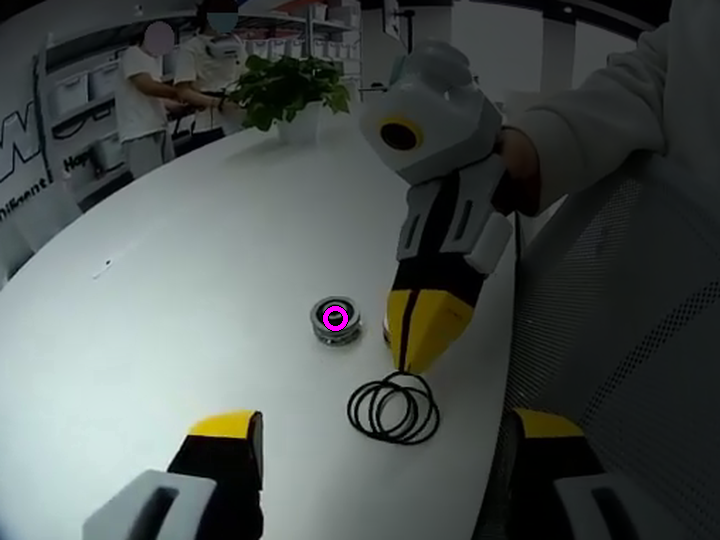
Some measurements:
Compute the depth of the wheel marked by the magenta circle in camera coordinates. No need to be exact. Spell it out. twenty-four centimetres
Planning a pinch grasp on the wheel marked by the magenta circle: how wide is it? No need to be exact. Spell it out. four centimetres
